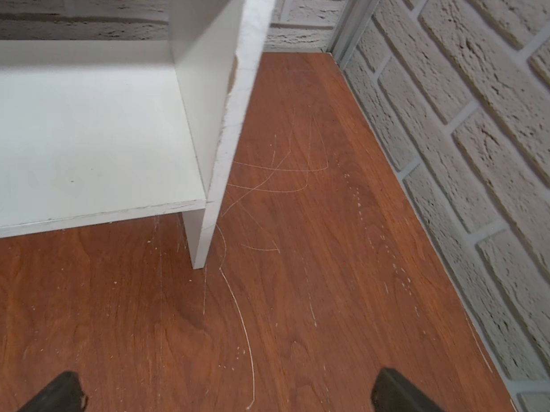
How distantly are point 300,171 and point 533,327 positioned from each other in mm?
286

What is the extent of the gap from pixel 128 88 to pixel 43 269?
0.554 ft

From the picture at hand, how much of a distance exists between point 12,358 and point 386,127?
52.8 centimetres

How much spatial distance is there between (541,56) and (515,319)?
248mm

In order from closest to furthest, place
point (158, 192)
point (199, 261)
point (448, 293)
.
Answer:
point (158, 192), point (199, 261), point (448, 293)

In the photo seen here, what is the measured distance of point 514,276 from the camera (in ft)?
1.167

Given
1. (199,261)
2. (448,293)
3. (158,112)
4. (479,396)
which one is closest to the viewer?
(158,112)

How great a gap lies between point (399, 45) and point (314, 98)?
13.2 cm

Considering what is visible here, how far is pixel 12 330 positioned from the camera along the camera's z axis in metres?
0.212

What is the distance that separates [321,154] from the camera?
1.372ft

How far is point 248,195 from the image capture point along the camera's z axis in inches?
13.75

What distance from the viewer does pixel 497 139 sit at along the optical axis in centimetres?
36.0

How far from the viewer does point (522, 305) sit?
35.2cm

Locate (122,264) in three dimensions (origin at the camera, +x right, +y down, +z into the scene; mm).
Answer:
(-146, 52, 265)

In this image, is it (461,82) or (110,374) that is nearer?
(110,374)

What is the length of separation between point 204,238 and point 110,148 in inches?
3.62

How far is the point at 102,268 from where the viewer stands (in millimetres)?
257

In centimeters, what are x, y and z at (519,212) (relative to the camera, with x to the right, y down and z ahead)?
(24.8, 0.8, 34.6)

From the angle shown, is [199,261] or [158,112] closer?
[158,112]

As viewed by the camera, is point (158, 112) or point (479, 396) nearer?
point (158, 112)

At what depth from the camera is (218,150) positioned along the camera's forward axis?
15.2 centimetres

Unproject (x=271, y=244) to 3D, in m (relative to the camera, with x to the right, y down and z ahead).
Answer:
(-0.006, 0.040, 0.326)

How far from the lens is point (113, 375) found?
0.221 meters
